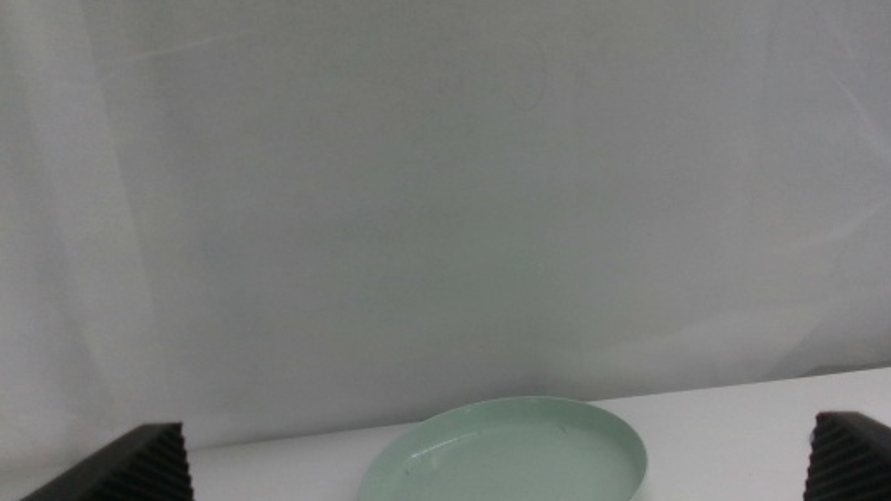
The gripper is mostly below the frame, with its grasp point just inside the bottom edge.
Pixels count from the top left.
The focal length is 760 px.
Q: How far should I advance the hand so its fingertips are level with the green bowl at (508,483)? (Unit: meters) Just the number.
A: 0.330
